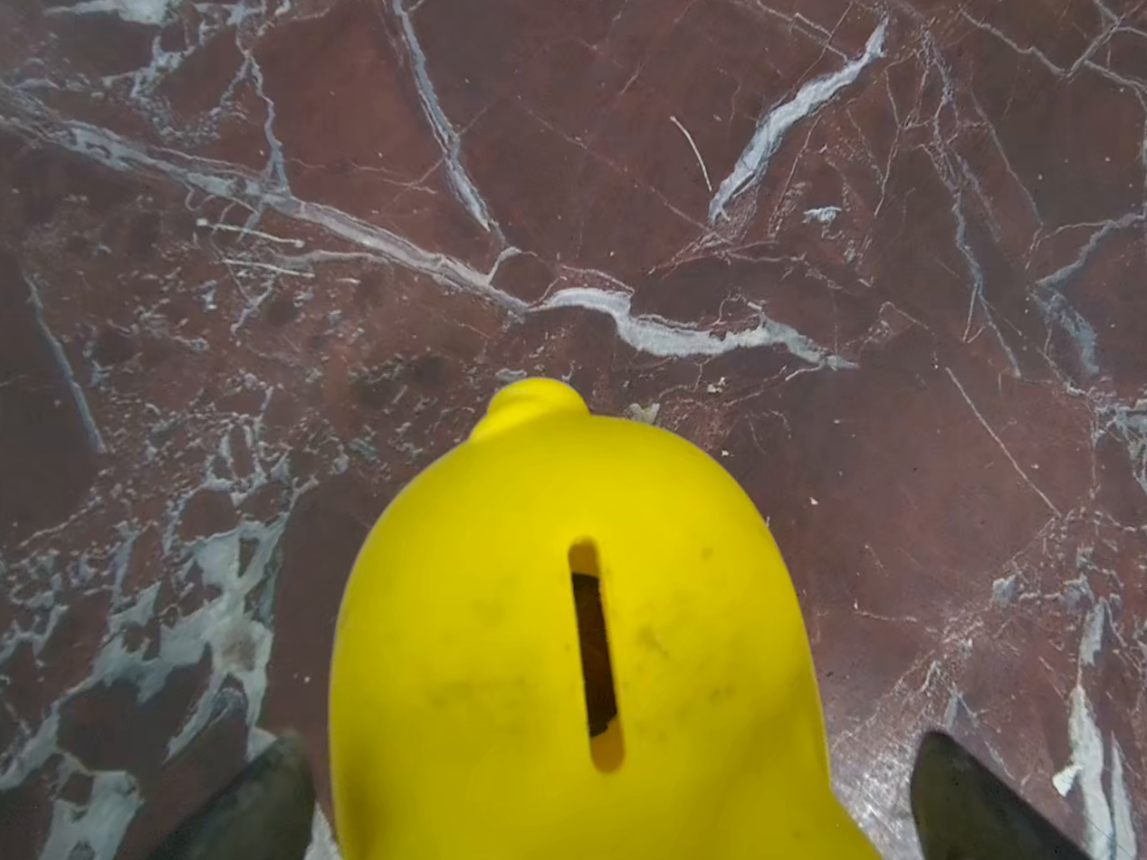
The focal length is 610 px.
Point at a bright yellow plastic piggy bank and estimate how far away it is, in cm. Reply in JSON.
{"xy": [584, 799], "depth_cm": 8.7}
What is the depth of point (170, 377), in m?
0.196
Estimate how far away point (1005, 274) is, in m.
0.239
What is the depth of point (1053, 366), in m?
0.230
